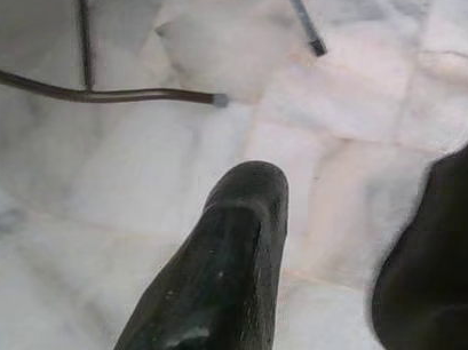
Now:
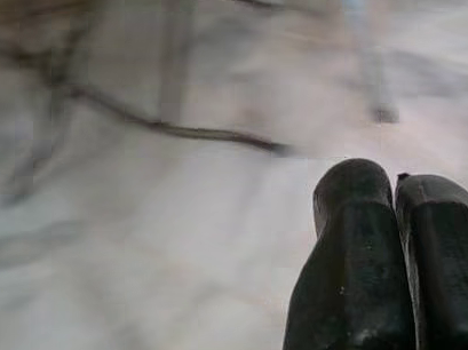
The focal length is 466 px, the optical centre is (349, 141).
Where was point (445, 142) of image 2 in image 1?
[383, 65]
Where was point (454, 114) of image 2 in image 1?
[388, 36]
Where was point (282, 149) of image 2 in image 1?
[220, 98]
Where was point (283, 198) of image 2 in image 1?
[227, 148]
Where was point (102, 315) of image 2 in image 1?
[62, 296]
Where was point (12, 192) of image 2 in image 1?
out of view
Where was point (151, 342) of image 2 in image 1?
[119, 312]
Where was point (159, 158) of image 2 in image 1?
[90, 128]
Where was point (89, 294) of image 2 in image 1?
[44, 278]
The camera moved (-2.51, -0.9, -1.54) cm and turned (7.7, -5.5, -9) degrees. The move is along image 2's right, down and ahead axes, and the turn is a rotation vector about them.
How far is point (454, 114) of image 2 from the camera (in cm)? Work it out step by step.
In image 1: (388, 36)
Lens distortion: small
With the camera's turn undone = (388, 36) rotated by (-7.7, 5.5, 9) degrees = (443, 110)
Disparity in x = 443 − 454 = -11 px
Pixels from centre = 443 − 349 = 94 px
Depth = (focal length × move right − pixels from centre × move ahead) ÷ disparity = (466 × (-2.51) − 94 × (-1.54)) ÷ (-11) = (-1169.66 − (-144.76)) ÷ (-11) = -1024.9 ÷ (-11) = 93.2 cm
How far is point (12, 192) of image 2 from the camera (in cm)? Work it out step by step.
In image 1: out of view, so can't triangulate
Depth by eye ≈ 102.6 cm
